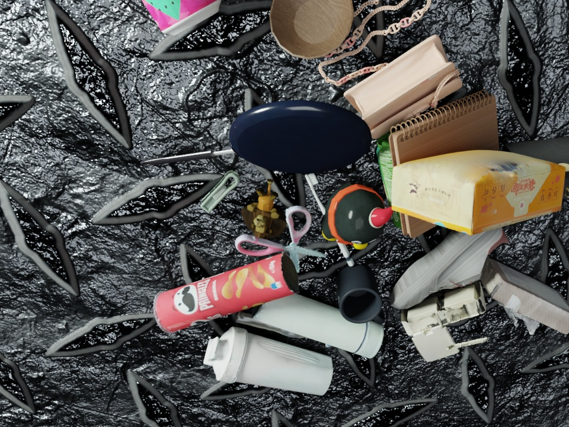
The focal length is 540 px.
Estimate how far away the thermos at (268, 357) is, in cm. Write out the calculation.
Opposite edges: (206, 348), (331, 379)
Actual span across the view ≈ 23.0 cm
Span in the image = √((331 − 206)² + (379 − 348)²) = 129 px
Depth = focal length × actual span ÷ span in the image = 540 × 23.0 ÷ 129 = 96.3 cm
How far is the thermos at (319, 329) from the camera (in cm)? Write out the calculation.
Opposite edges: (261, 306), (381, 344)
Actual span across the view ≈ 22.2 cm
Span in the image = √((381 − 261)² + (344 − 306)²) = 126 px
Depth = focal length × actual span ÷ span in the image = 540 × 22.2 ÷ 126 = 95.1 cm
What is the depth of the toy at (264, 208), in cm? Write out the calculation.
Opposite edges: (256, 190), (272, 238)
Actual span across the view ≈ 8.0 cm
Span in the image = √((272 − 256)² + (238 − 190)²) = 51 px
Depth = focal length × actual span ÷ span in the image = 540 × 8.0 ÷ 51 = 84.7 cm
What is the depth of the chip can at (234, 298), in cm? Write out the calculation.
Opposite edges: (154, 317), (296, 270)
Actual span across the view ≈ 24.1 cm
Span in the image = √((296 − 154)² + (317 − 270)²) = 150 px
Depth = focal length × actual span ÷ span in the image = 540 × 24.1 ÷ 150 = 86.8 cm
